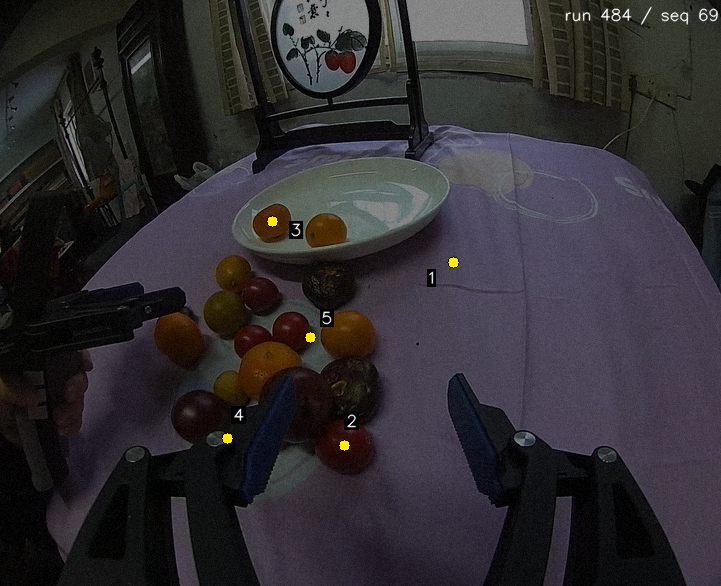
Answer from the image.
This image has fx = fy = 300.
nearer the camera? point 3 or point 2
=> Point 2, it seems.
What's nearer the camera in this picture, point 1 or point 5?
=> Point 5 is closest.
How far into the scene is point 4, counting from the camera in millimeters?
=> I'd say 71mm.
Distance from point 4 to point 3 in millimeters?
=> That's roughly 272mm.
